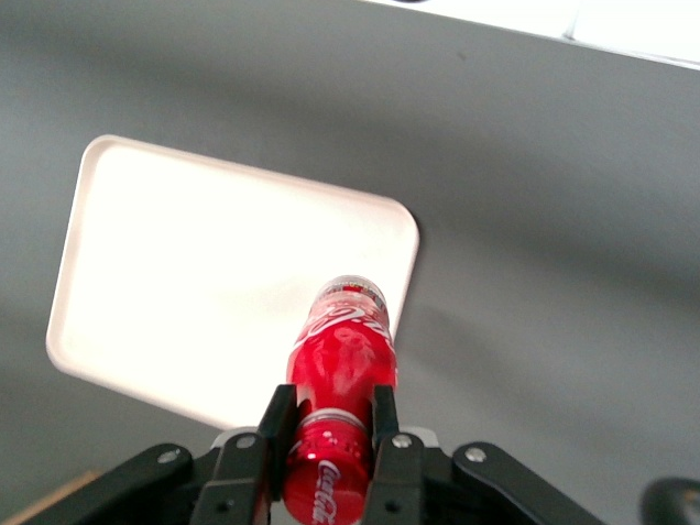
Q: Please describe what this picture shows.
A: A black gripper holds a red bottle with white lettering above a grey surface on which a pale rectangular tray with rounded corners is lying.
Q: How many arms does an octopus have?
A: An octopus has eight arms.
Q: Verify: the tray @ (196,285) has smaller depth from the camera than the bottle @ (341,361).
A: No.
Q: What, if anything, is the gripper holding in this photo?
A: A red Coca-Cola bottle
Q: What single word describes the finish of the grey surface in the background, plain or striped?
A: Plain
Q: Checking: how far is point (129,128) from my camera right now (cm)? Leave out the unit.
A: 46.0
